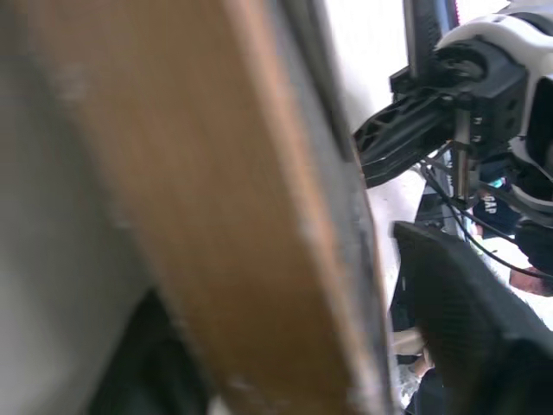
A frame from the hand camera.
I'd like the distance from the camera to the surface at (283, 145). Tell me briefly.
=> The depth is 43 mm.
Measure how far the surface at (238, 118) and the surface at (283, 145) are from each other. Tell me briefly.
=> They're about 6 mm apart.
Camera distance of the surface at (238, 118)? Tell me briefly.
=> Looks like 42 mm.
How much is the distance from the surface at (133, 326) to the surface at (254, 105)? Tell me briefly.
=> approx 48 mm
